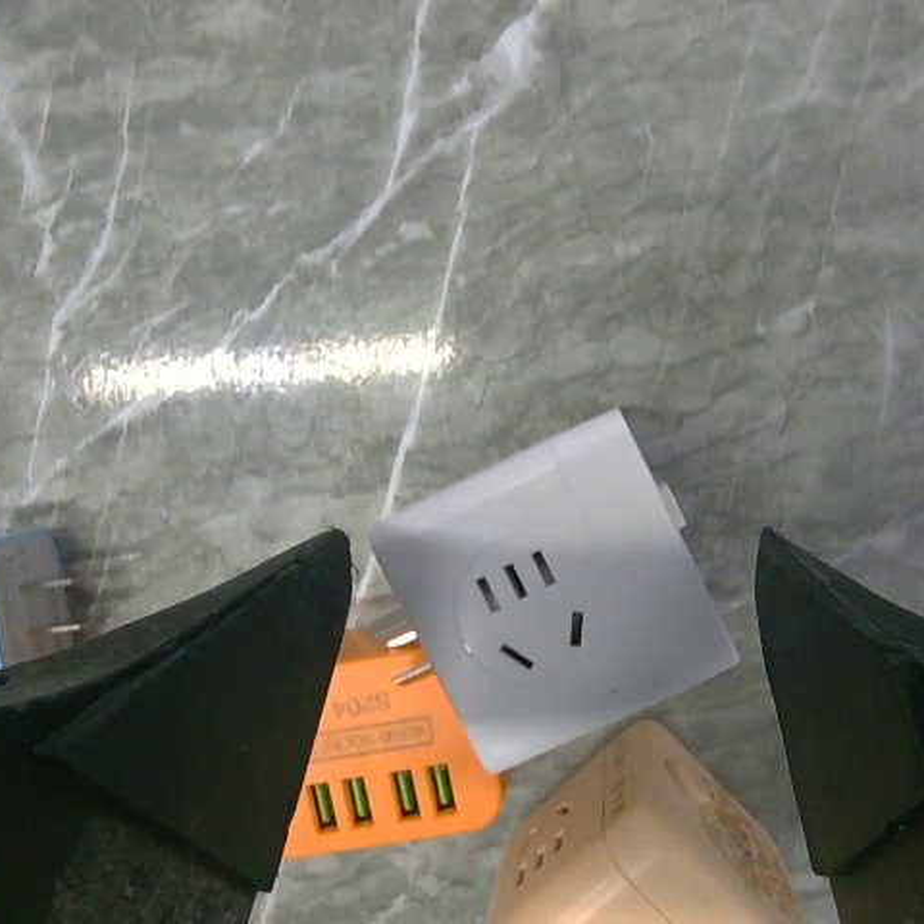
If the arms must not cross, with one working from the image's left and the other from its right, which object goes to the right arm, the orange power strip or the white square adapter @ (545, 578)?
Answer: the white square adapter
After turning the printed photo 180 degrees, which side of the white square adapter is the orange power strip on, right or left?
Answer: right
If you convert top-origin pixel y to y-up coordinates using y' = height - y, which has the larger y', the orange power strip or the white square adapter?
Answer: the white square adapter
